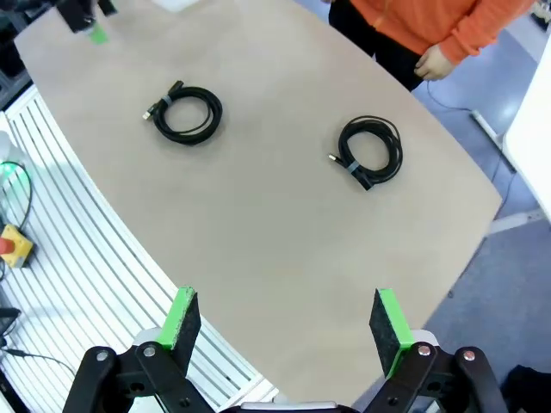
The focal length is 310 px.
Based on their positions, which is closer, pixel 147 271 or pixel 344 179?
pixel 344 179

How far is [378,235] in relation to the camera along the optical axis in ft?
1.709

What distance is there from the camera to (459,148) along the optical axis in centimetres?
58.7

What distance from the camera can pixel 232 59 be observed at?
0.572 meters

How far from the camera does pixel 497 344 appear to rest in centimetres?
138.8

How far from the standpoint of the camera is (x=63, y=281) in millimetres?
575

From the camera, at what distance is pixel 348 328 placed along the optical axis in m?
0.480

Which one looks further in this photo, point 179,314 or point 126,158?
point 126,158

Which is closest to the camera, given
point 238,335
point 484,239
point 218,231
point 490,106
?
point 238,335

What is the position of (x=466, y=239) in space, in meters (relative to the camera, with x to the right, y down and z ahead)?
(0.374, 0.054, 0.539)

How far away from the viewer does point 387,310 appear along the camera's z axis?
4.63 inches

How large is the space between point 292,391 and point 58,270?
562 mm

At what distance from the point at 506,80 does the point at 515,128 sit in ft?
6.419

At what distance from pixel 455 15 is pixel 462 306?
1.431 metres

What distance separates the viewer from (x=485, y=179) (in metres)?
0.578

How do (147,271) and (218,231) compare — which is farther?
(147,271)

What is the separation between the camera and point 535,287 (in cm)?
149.5

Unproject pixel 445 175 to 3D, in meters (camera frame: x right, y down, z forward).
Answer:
(0.339, -0.074, 0.564)

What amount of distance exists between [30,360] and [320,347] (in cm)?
67.9

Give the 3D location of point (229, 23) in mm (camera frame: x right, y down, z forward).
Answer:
(-105, -417, 596)

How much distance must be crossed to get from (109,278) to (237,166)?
0.369m

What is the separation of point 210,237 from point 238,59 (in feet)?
1.176

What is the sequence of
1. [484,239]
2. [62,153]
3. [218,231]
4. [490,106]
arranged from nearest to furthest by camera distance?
1. [218,231]
2. [62,153]
3. [484,239]
4. [490,106]
